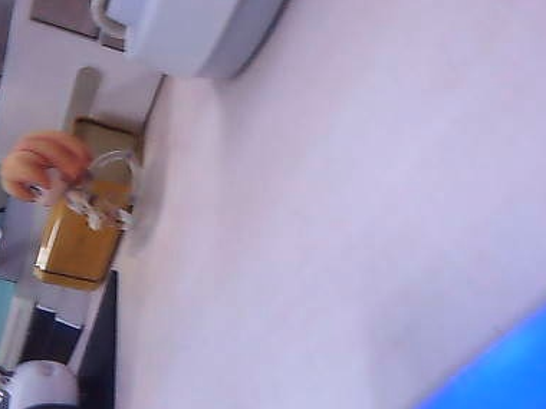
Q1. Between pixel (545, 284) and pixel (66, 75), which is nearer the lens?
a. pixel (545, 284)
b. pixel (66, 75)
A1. a

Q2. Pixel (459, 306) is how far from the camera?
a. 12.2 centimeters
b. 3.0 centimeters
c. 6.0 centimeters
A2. a

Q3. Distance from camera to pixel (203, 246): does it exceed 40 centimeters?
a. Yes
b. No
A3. b

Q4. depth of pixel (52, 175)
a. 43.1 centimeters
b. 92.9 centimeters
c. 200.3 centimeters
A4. a

